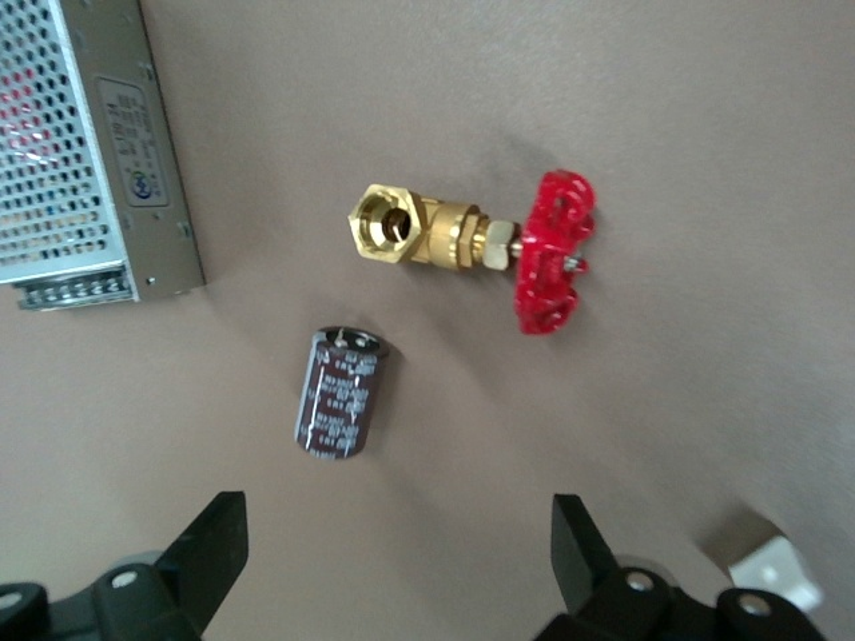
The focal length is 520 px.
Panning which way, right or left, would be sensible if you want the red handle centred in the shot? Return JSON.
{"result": "right"}

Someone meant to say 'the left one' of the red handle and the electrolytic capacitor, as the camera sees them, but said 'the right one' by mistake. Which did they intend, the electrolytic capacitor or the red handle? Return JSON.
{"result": "the electrolytic capacitor"}

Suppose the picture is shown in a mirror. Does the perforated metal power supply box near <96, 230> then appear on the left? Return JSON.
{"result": "no"}

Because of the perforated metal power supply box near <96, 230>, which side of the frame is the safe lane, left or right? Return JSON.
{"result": "right"}

